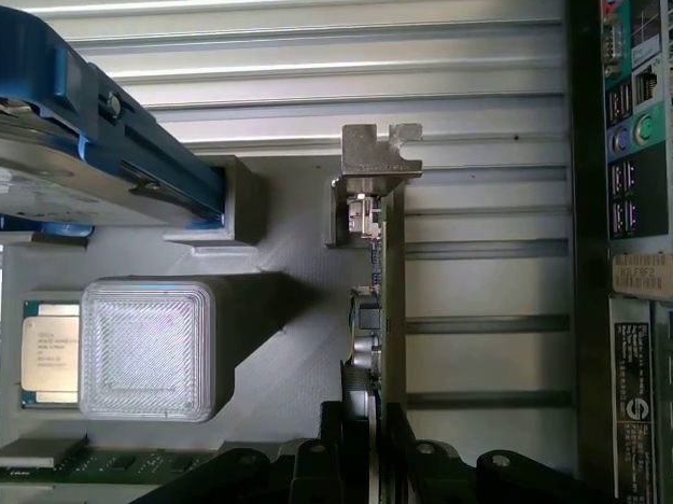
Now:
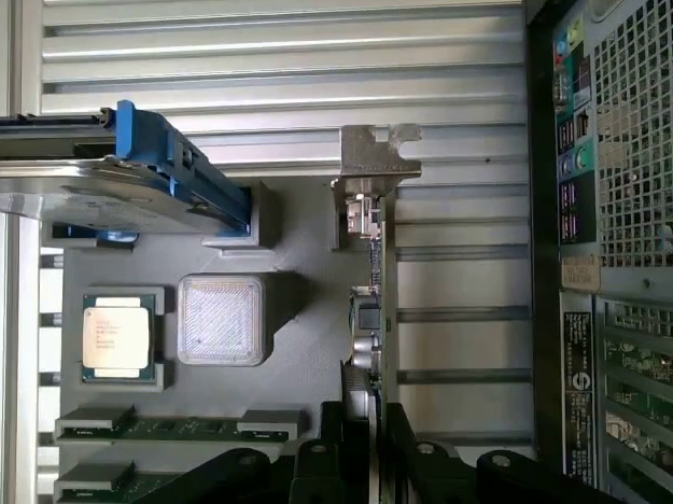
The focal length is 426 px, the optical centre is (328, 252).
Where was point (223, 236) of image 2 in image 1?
[193, 229]
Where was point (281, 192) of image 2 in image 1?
[267, 175]
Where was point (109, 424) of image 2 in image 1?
[50, 463]
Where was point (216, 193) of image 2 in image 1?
[174, 170]
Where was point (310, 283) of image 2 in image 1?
[302, 287]
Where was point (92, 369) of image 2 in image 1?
[33, 393]
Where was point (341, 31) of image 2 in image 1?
out of view
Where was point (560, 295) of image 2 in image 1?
[610, 302]
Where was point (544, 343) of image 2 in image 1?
[589, 360]
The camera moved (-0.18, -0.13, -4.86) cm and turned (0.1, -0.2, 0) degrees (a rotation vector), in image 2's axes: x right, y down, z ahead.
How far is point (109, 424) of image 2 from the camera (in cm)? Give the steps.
Match in image 1: (50, 463)
Lens distortion: small
Corrected for the turn = (50, 463) rotated by (-0.1, 0.2, 0) degrees = (52, 463)
Shift in x = 52 − 109 = -57 px
Pixels from centre = 52 − 328 = -276 px
Depth = (focal length × move right − pixels from centre × move ahead) / shift = (426 × (-0.18) − (-276) × (-4.86)) / (-57) = (-76.68 − 1341.36) / (-57) = -1418.04 / (-57) = 24.9 cm
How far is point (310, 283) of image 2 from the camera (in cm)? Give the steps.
Match in image 1: (302, 287)
Lens distortion: small
Corrected for the turn = (302, 287) rotated by (-0.1, 0.2, 0) degrees = (303, 288)
Shift in x = 303 − 310 = -7 px, too small to triangulate
Estimated depth ≈ 27.1 cm
